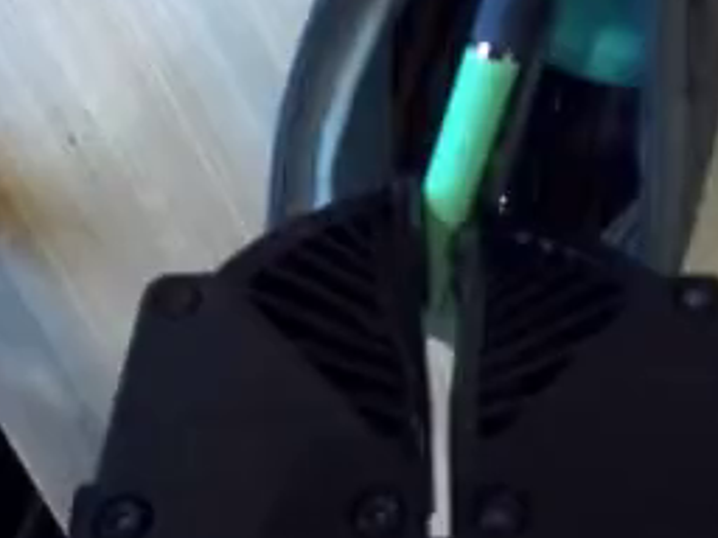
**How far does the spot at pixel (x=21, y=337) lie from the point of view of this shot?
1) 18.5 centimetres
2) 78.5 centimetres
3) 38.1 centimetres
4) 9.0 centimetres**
3) 38.1 centimetres

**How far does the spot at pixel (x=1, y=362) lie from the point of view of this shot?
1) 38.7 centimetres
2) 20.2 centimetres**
1) 38.7 centimetres

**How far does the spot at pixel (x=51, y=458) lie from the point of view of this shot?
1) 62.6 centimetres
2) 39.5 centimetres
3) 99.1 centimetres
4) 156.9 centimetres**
2) 39.5 centimetres

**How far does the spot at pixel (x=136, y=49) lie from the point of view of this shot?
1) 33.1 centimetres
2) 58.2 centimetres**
1) 33.1 centimetres

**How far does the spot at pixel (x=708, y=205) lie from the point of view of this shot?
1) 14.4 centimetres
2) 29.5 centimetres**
2) 29.5 centimetres

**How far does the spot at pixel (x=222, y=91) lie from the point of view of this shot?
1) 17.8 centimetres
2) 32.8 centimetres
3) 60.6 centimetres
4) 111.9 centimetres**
2) 32.8 centimetres

